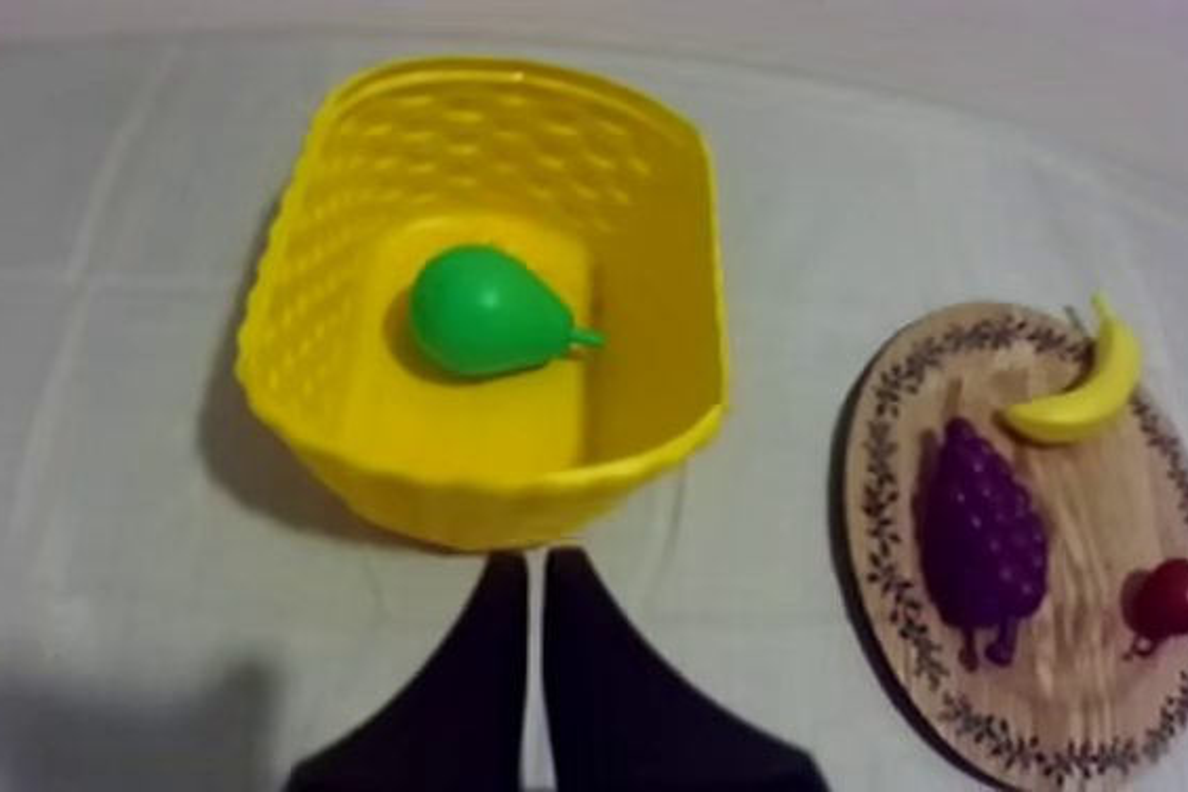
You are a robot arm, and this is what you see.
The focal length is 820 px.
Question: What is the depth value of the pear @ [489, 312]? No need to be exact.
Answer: Approx. 15 in

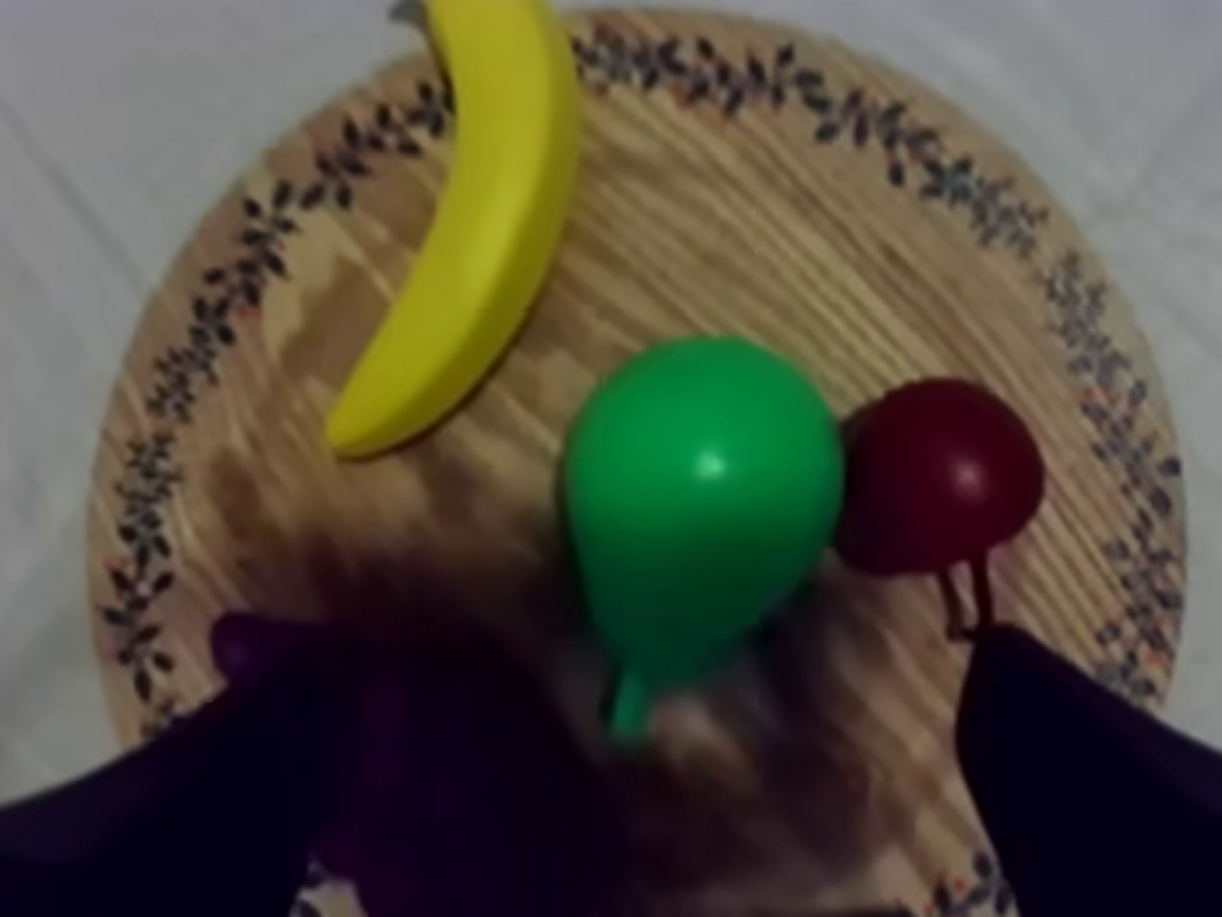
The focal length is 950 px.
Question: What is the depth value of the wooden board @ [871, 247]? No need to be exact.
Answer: Approx. 10 in

